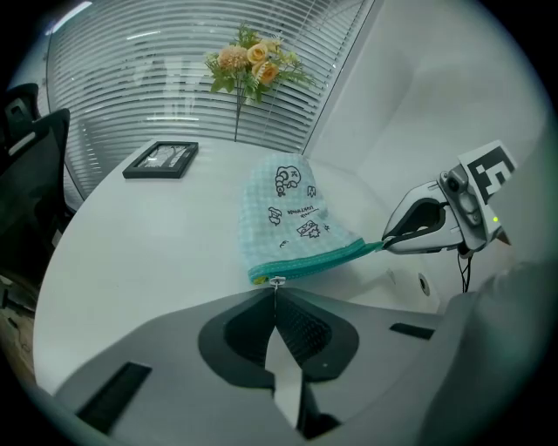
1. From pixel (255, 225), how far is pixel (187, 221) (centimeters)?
It's about 9.7 centimeters.
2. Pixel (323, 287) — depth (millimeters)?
About 150 millimeters.
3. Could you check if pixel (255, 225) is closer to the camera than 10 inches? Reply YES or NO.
YES.
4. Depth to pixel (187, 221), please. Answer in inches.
About 6.2 inches from the camera.
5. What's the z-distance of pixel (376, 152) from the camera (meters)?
The camera is 0.477 meters from pixel (376, 152).
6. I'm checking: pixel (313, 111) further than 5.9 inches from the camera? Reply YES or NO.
YES.
